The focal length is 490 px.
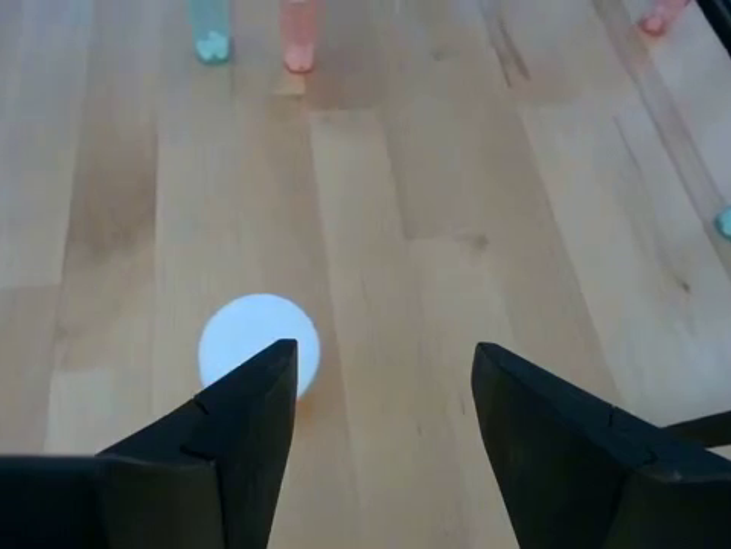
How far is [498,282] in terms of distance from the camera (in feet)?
0.92

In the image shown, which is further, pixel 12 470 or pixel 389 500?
pixel 389 500

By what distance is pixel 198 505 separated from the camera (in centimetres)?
5.2

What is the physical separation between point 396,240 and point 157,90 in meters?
0.19

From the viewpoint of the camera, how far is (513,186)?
1.024 ft

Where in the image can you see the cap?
(255, 343)

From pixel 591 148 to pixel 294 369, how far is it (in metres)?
0.30

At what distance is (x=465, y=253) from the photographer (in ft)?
0.94

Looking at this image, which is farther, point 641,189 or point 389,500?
point 641,189

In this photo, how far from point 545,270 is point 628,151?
116 mm

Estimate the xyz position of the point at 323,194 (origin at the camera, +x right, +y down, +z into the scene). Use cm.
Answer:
(-2.5, -4.8, 29.4)

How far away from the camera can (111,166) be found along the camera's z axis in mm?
286

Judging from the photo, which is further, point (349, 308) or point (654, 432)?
point (349, 308)

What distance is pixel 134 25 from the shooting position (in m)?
0.34

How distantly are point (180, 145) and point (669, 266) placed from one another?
303 millimetres

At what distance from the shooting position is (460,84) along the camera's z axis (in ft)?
1.14

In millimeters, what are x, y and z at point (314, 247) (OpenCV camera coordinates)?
(-29, -15, 278)

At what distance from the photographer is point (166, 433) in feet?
0.21
